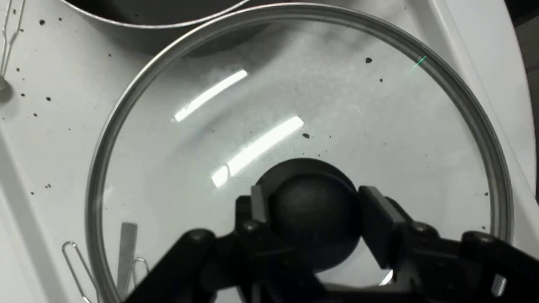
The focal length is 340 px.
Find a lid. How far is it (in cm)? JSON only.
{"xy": [332, 92], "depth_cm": 33.1}
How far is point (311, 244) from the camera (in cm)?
16.2
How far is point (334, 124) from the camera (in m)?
0.33
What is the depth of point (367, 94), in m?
0.33
